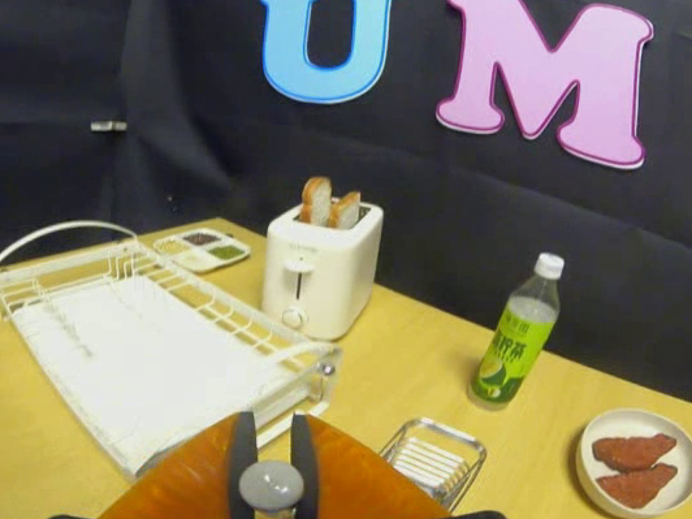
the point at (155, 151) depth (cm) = 99
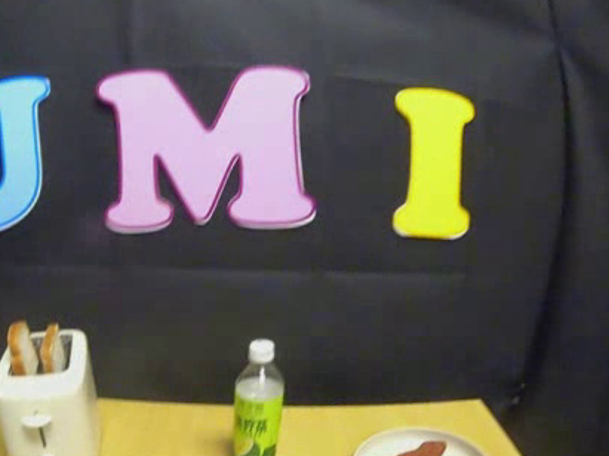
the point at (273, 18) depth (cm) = 76
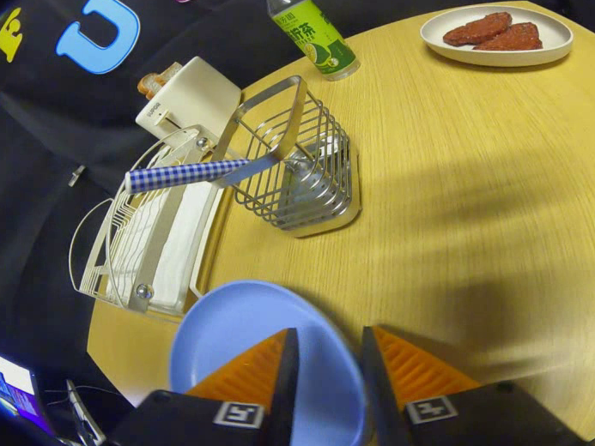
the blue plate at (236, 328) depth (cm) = 21
